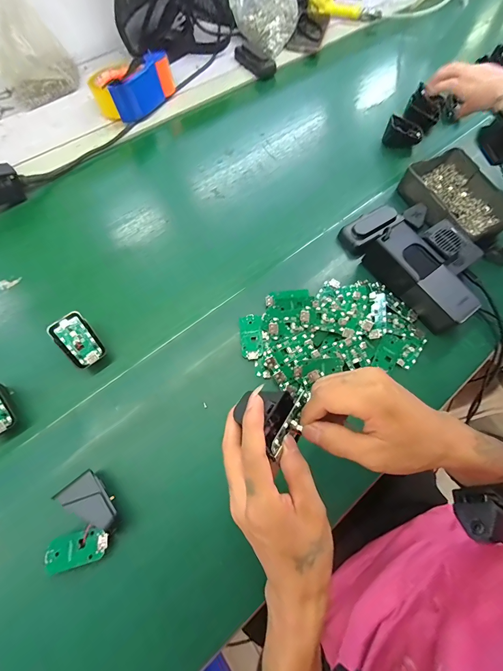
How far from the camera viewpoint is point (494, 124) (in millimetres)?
472

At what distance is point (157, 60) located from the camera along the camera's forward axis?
0.579m

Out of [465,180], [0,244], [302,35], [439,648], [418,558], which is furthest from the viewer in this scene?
[302,35]

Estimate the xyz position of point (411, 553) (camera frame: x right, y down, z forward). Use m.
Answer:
(0.205, 0.279, 0.395)

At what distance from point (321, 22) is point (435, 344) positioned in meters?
0.888

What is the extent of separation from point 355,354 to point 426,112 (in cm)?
54.8

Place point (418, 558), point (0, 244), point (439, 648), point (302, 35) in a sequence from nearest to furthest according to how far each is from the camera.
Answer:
point (439, 648), point (418, 558), point (0, 244), point (302, 35)

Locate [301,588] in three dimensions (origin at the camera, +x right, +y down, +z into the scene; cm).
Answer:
(3.6, 18.0, 21.9)

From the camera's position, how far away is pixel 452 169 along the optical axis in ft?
1.762

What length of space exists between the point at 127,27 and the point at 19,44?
0.782ft

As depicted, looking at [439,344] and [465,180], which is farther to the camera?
[465,180]

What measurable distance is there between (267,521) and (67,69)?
2.883 feet

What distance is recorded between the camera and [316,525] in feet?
0.746

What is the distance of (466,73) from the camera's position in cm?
49.5

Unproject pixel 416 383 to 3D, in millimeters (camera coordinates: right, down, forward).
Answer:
(224, 65, 417)

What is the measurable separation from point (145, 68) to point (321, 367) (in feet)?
2.087

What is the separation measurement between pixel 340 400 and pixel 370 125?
25.38 inches

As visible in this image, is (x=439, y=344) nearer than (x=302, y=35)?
Yes

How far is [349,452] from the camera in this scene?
24.0 cm

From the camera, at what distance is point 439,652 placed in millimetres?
309

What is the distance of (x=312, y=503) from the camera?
9.21 inches

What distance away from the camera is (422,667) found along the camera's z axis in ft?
1.002

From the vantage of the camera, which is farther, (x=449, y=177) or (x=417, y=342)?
(x=449, y=177)
